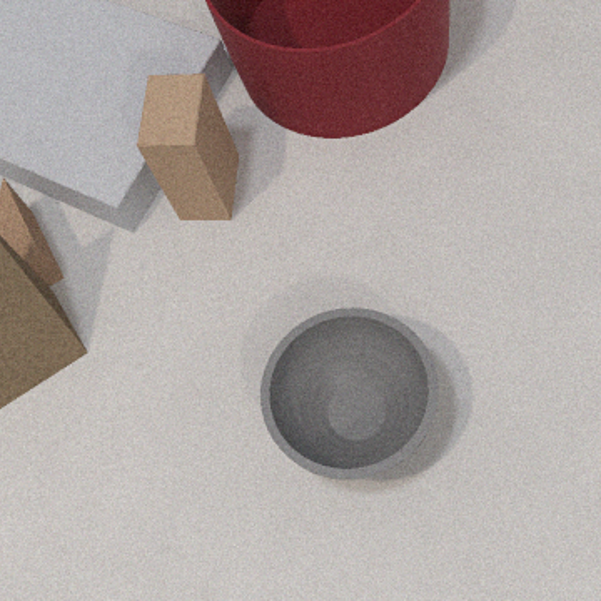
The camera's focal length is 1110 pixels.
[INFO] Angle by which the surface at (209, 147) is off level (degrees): 90
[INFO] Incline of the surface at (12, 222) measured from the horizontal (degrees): 54
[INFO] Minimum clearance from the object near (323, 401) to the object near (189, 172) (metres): 0.094
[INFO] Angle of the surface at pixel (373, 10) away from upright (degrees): 90
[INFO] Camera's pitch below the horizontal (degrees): 65
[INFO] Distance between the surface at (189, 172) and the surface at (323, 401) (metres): 0.141
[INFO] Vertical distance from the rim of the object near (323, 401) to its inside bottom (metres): 0.036
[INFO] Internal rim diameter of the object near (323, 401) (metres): 0.079
